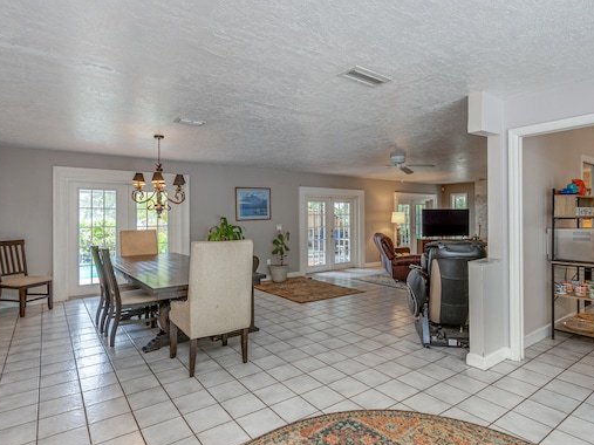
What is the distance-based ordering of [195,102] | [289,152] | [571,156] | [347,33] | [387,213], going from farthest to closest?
[387,213]
[289,152]
[571,156]
[195,102]
[347,33]

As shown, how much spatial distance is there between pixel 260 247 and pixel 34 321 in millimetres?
3857

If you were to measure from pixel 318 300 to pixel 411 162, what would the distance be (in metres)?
3.02

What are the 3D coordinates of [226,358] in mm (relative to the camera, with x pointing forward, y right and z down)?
(3217, -614, 1199)

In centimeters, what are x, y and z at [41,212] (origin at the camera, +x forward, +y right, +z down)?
(537, -363, -14)

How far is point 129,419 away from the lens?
2235 mm

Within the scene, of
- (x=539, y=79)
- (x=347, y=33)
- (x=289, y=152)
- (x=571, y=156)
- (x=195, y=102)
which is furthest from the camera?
(x=289, y=152)

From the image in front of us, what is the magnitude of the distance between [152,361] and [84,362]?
1.86 feet

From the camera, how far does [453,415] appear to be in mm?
2183

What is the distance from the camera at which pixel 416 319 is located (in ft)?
11.6

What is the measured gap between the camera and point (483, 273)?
113 inches

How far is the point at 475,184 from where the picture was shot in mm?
10126

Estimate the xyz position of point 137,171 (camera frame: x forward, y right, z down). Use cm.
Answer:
(606, -257, -82)

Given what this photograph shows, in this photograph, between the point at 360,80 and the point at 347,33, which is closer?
the point at 347,33

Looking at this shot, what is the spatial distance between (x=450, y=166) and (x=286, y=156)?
3.35 meters

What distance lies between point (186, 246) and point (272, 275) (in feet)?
5.70

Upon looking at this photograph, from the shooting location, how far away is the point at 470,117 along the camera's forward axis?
3.00 metres

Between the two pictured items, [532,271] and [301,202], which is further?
[301,202]

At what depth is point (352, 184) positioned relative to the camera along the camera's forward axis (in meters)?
8.76

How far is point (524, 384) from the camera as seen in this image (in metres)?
2.57

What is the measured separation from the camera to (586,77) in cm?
257

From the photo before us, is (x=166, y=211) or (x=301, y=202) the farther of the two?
(x=301, y=202)

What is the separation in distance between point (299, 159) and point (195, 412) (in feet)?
15.2
